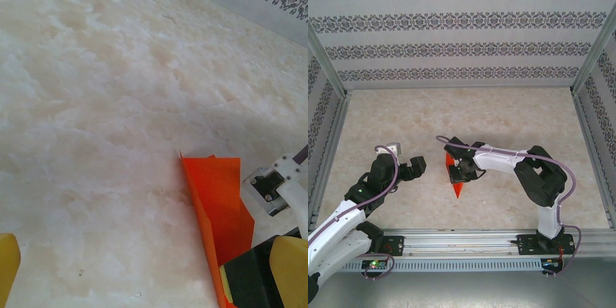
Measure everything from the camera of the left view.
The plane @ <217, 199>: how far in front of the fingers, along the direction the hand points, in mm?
Approximately 175 mm.
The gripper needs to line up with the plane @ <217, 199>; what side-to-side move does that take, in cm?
Estimate: 8.6 cm to the right.
